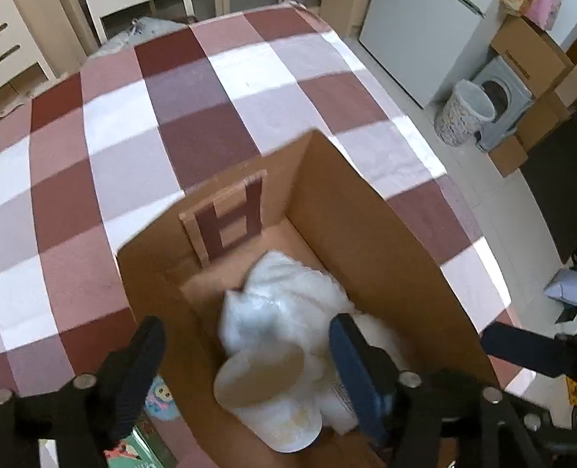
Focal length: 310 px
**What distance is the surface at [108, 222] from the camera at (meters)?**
approximately 0.320 meters

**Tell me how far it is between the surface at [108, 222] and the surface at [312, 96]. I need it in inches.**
approximately 12.7 inches

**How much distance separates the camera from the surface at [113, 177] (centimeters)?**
approximately 33.7 centimeters

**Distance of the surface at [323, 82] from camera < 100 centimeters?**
yes

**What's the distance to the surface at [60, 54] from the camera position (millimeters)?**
approximately 762 millimeters

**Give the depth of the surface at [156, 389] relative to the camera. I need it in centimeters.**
approximately 25.5 centimeters

